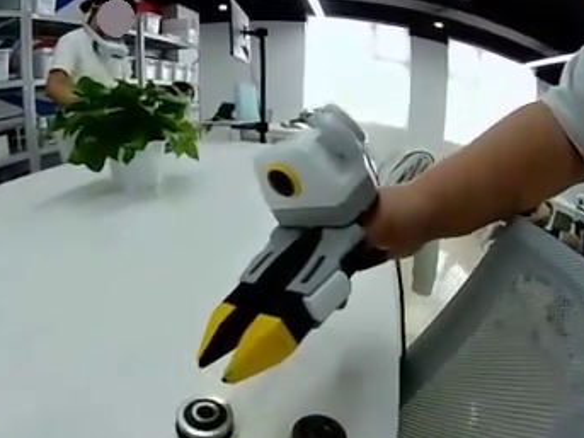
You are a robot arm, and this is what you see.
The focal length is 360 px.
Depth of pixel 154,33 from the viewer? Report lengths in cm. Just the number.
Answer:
345.3
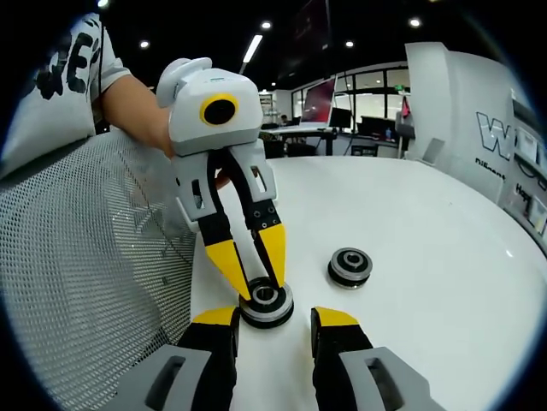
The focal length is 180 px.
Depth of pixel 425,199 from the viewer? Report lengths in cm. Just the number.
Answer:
31.8
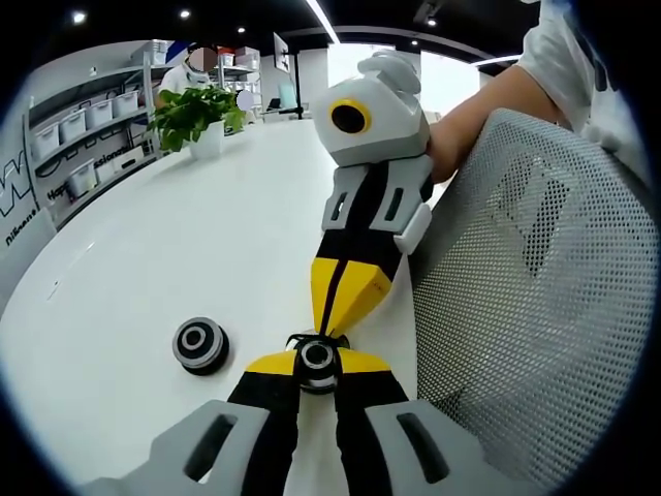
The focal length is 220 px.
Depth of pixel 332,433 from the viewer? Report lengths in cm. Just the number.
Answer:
9.7
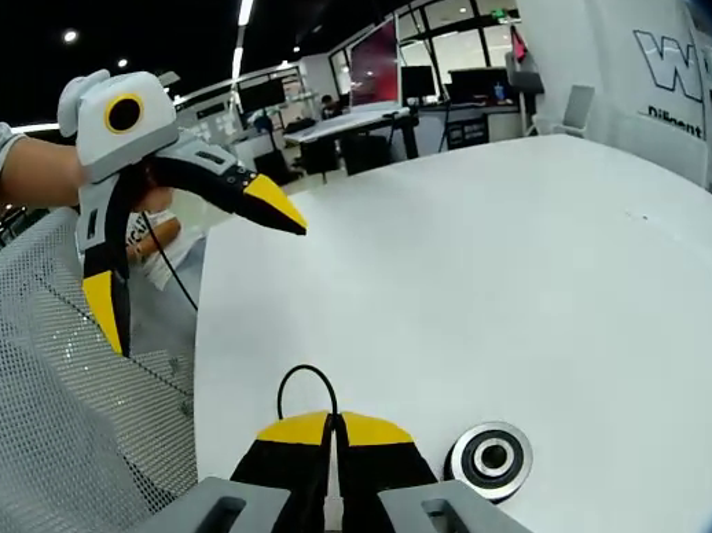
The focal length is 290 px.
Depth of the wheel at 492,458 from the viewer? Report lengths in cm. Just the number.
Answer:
10.2
